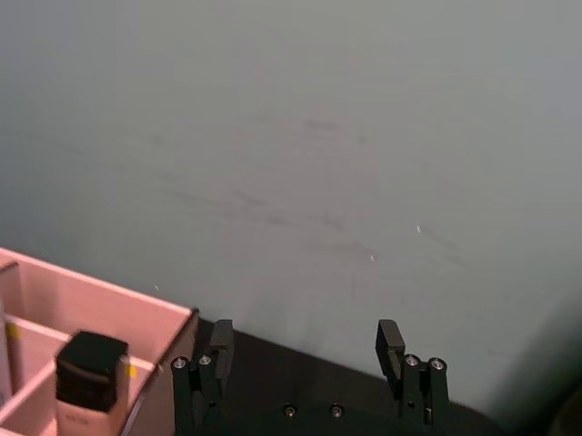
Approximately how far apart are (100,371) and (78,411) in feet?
0.134

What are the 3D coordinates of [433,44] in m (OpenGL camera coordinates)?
(0.134, 0.161, -0.328)

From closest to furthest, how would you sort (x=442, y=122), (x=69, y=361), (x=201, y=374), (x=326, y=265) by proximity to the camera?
(x=201, y=374), (x=69, y=361), (x=442, y=122), (x=326, y=265)

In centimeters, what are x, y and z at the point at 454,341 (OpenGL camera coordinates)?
(20.7, -15.5, -44.4)

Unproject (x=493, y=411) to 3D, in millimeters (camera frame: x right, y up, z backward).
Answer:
(274, -259, -474)

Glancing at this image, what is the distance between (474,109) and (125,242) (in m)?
0.445

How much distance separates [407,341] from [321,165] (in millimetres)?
254

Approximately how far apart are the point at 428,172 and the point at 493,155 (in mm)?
62

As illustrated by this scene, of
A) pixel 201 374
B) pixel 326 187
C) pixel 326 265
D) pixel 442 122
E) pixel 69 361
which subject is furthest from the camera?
pixel 326 265

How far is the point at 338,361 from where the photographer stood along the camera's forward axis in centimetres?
49.0

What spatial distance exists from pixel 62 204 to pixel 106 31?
23.4cm

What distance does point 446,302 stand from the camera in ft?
1.395

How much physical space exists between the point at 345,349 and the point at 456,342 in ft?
0.457

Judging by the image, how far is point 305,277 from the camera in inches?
17.69

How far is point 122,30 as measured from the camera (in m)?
0.378

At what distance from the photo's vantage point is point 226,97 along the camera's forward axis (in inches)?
15.11

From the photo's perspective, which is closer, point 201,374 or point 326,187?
point 201,374

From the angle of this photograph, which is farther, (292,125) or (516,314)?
(516,314)

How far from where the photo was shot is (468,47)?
324mm

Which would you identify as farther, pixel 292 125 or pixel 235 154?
pixel 235 154

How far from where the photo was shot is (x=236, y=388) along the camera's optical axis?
0.395 m

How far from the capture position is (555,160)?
34.6 cm

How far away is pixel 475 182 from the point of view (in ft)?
1.207
